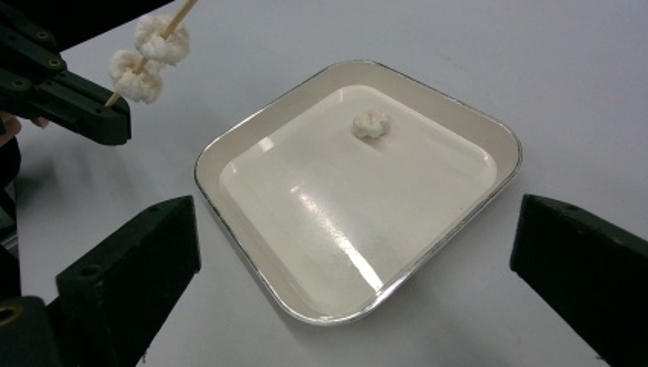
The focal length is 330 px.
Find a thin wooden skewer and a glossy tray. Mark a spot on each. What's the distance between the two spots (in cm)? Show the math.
Thin wooden skewer: pixel (170, 28), depth ≈ 13.4 cm
Glossy tray: pixel (341, 207), depth ≈ 18.8 cm
Offset across the image ≈ 10.5 cm
Depth offset = 18.8 - 13.4 = 5.4 cm
Straight-line distance = sqrt(offset across the image^2 + depth offset^2) = sqrt(10.5^2 + 5.4^2) = 11.8 cm
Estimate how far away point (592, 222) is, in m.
0.07
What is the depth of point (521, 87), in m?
0.22
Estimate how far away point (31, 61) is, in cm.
17.2
